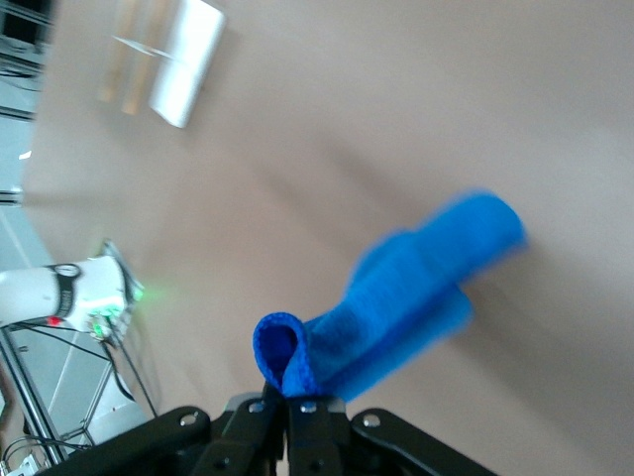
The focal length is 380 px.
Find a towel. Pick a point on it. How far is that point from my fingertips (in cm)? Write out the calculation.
Where the fingertips would meet: pixel (294, 379), depth ≈ 16.4 cm
Towel: pixel (403, 302), depth ≈ 18.9 cm
Ahead = object depth - fingertip depth = 18.9 - 16.4 = 2.5 cm
Right of the fingertips ≈ 5.2 cm
Down from the fingertips ≈ -2.9 cm
Straight-line distance = √(ahead² + right² + down²) = √(2.5² + 5.2² + (-2.9)²) = 6.5 cm
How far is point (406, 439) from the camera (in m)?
0.101
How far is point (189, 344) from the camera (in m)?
0.821
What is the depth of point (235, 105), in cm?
71.5
